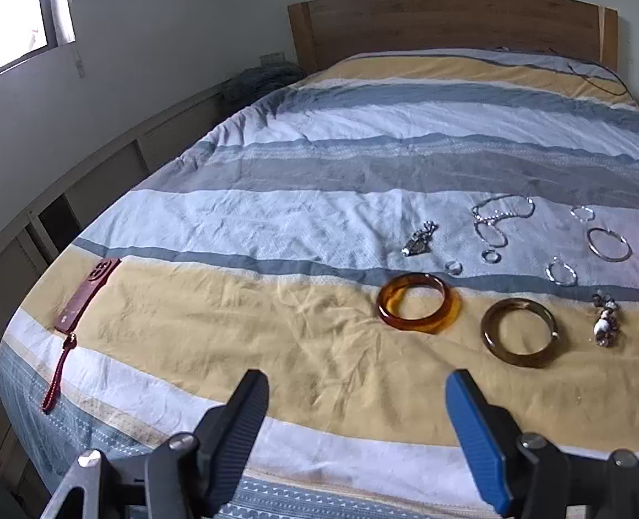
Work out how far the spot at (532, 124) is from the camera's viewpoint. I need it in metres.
~0.684m
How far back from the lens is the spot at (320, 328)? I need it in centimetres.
~32.5cm
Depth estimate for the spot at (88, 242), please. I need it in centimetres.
~59.0cm
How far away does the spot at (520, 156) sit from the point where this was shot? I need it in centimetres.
~53.8cm
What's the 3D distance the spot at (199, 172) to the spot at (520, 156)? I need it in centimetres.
~69.6cm
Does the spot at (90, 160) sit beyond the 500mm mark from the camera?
yes
